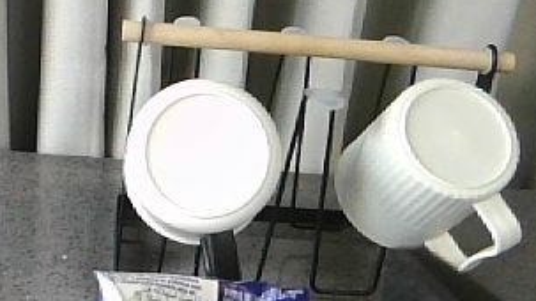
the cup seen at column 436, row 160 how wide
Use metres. 0.10
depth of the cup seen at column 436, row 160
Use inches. 19
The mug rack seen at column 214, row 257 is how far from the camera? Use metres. 0.48
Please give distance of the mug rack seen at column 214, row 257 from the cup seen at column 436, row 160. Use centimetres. 13
